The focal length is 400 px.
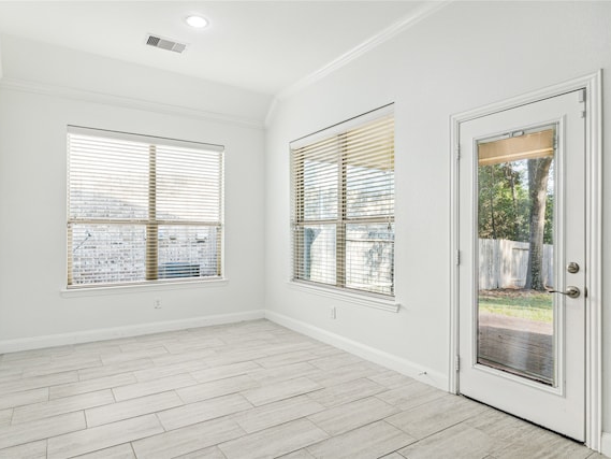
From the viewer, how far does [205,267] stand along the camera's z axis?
17.4 feet

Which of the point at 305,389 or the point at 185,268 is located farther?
the point at 185,268

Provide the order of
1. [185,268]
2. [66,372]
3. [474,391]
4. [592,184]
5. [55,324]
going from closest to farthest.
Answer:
[592,184] < [474,391] < [66,372] < [55,324] < [185,268]

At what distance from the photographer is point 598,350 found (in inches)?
88.6

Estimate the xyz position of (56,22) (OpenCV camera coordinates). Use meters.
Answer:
(-2.15, -1.79, 3.45)

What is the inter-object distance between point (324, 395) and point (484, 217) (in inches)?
68.5

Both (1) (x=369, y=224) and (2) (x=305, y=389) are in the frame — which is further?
(1) (x=369, y=224)

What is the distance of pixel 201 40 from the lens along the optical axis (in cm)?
379

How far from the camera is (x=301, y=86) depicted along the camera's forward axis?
15.8 feet

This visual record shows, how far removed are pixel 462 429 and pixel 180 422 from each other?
1765 millimetres

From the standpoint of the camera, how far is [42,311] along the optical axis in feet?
13.8

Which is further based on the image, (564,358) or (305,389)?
(305,389)

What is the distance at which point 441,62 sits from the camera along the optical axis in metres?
3.18

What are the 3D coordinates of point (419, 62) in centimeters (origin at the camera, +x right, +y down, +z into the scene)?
(94, -138, 336)

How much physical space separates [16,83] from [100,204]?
143cm

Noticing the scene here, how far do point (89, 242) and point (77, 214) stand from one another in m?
0.33

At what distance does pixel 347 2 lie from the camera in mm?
3177

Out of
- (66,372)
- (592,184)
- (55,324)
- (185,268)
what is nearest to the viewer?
(592,184)

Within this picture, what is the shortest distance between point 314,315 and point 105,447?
2703 mm

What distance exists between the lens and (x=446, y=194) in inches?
122

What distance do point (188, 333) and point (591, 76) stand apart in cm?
444

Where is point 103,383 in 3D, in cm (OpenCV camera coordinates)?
(-163, 124, 323)

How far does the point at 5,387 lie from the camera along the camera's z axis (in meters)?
3.10
